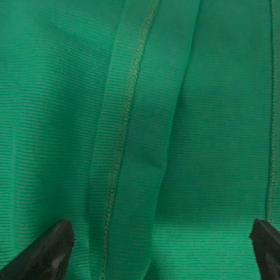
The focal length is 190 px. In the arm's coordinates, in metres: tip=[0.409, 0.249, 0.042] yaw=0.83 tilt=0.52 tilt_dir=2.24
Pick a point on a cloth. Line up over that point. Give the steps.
Cloth: at (12, 106)
Going straight down, the gripper lands at: (158, 216)
Error right in the image ≈ -0.077 m
Error up in the image ≈ 0.059 m
Image right, in the arm's axes = (cos(yaw), sin(yaw)) = (cos(0.83), sin(0.83)) = (0.675, 0.738)
Image up, in the arm's axes = (-sin(yaw), cos(yaw)) = (-0.738, 0.675)
Move = error right * image right + error up * image up = -0.077 * (0.675, 0.738) + 0.059 * (-0.738, 0.675) = (-0.096, -0.017) m
New position = tip + move = (0.409, 0.249) + (-0.096, -0.017) = (0.313, 0.232) m
Distance to move = sqrt((-0.096)^2 + (-0.017)^2) = 0.097 m
Lined up before the move (within 0.02 m)? 0.097 >= 0.02, so no
